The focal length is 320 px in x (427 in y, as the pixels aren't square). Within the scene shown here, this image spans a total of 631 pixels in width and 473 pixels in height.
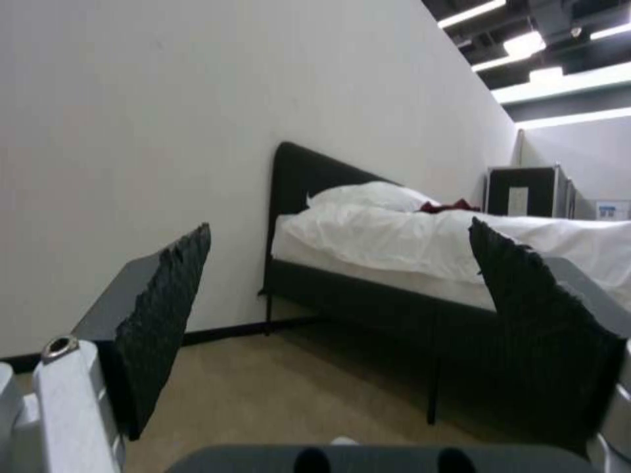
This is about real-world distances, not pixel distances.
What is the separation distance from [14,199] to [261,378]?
92.2 centimetres

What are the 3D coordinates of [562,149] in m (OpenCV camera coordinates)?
(3.312, -0.879, 4.288)

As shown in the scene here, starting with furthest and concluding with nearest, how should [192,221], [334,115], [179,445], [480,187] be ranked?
[480,187]
[334,115]
[192,221]
[179,445]

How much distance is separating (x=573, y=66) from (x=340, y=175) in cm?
598.2

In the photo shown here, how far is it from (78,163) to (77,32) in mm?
338

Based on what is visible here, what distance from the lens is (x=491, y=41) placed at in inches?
224.16

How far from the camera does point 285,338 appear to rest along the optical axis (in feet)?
5.559

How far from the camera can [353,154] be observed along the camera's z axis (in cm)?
216.2

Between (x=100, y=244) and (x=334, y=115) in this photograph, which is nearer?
(x=100, y=244)

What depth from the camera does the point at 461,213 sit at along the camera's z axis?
1.087 m

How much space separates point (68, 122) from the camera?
1101 mm

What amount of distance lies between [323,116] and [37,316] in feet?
4.948

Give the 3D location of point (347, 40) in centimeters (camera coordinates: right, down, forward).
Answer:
(19.9, -94.5, 205.8)

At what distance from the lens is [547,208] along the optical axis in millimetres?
3378

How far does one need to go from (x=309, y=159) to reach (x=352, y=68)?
64.4cm

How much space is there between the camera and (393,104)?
8.062ft

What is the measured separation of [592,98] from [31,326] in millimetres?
7235

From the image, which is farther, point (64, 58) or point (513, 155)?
point (513, 155)

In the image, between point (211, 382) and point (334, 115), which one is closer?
point (211, 382)

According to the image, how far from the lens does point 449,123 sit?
3.161 metres

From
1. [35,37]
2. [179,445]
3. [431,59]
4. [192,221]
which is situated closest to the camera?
[179,445]

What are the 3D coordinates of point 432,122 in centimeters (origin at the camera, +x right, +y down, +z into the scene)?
(105.3, -77.5, 289.9)

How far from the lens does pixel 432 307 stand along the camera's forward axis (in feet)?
3.488
